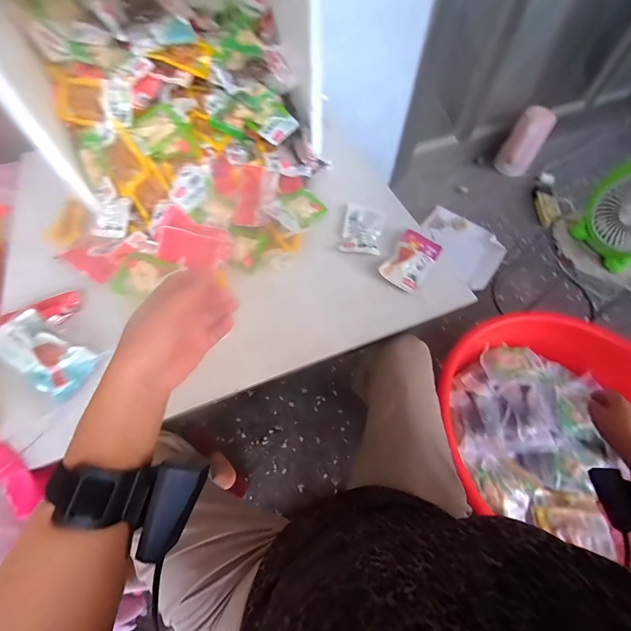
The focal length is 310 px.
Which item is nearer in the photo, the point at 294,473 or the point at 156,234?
the point at 156,234

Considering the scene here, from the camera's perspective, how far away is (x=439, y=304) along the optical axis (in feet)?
1.842

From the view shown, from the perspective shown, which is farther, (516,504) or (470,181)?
(470,181)

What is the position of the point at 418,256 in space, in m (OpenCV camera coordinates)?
(0.196, -0.112, 0.587)

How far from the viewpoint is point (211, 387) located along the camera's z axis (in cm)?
47.2

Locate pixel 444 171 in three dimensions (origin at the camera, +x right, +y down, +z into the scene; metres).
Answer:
(0.581, -0.646, 1.380)

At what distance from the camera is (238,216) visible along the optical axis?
0.622 metres

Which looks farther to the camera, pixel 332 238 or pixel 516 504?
pixel 516 504

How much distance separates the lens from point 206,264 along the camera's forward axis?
0.570 metres

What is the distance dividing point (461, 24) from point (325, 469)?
1480 mm

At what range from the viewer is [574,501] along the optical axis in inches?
28.21

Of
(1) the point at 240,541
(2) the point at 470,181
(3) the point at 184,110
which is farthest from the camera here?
(2) the point at 470,181

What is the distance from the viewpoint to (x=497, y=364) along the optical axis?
916mm

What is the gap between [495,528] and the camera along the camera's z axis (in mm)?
247

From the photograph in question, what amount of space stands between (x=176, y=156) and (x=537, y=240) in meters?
1.335

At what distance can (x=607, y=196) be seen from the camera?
0.797m

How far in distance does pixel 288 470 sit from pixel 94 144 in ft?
2.838

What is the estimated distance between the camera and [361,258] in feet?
1.893

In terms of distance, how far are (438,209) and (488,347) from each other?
0.676 metres

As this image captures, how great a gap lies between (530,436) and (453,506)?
18.76 inches

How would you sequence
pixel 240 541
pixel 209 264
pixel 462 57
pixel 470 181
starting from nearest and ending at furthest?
1. pixel 240 541
2. pixel 209 264
3. pixel 462 57
4. pixel 470 181

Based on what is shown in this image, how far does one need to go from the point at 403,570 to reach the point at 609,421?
1.580 ft

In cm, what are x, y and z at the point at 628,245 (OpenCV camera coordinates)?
(82.5, -18.4, 81.0)
